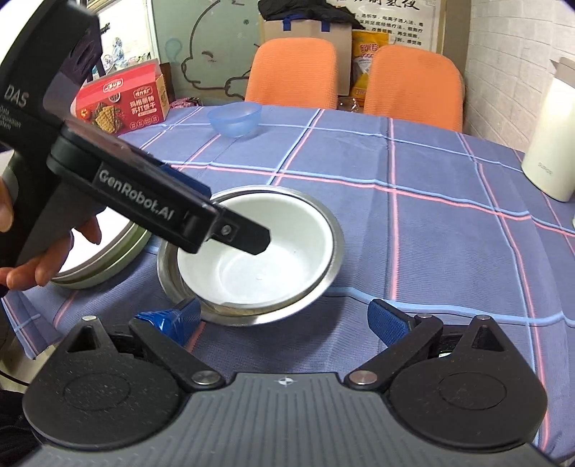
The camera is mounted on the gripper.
Tell me how much more distant pixel (188, 96) is than pixel (112, 115).
Options: 161.6 centimeters | 110.4 centimeters | 51.5 centimeters | 75.4 centimeters
110.4 centimeters
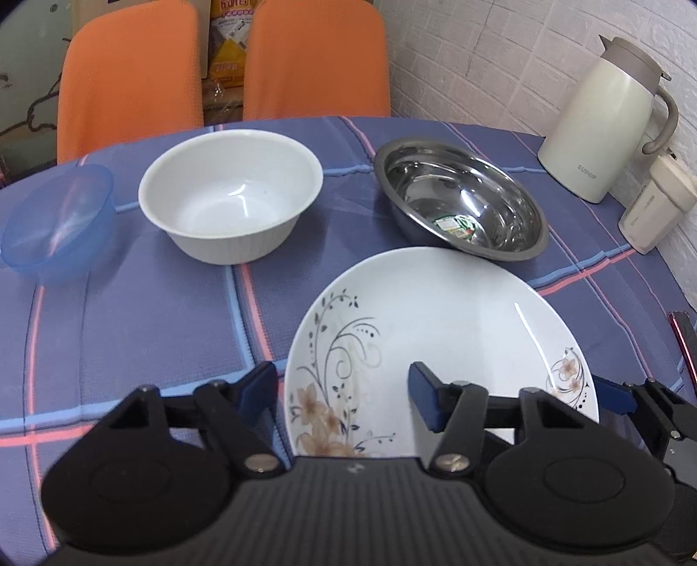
Tell me how much more distant pixel (445, 107) is than pixel (329, 39).
Options: 4.0 centimeters | 2.1 centimeters | 7.7 centimeters | 14.7 centimeters
14.7 centimeters
